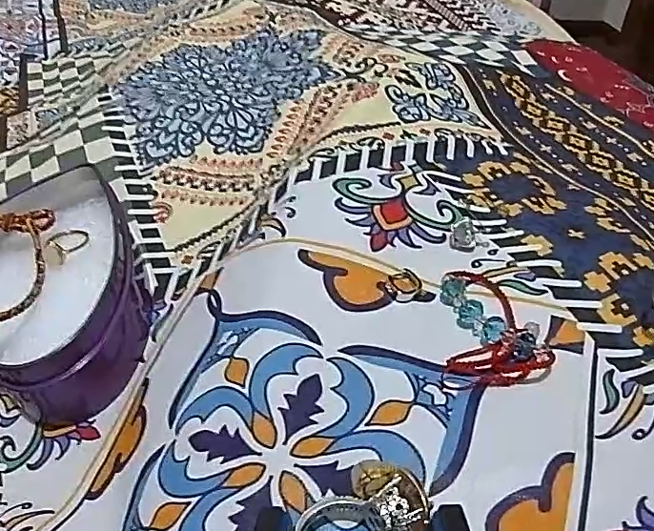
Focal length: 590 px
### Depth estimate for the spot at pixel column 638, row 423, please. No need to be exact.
Roughly 13 centimetres from the viewpoint.

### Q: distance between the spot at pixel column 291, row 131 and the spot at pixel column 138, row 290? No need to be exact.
Around 10 centimetres.

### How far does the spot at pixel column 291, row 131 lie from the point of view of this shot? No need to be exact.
Approximately 27 centimetres.

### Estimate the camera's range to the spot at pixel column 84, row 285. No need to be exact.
19 centimetres, roughly.

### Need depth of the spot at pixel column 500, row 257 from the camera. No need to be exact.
Close to 19 centimetres.

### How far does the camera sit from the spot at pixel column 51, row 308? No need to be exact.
Close to 19 centimetres.

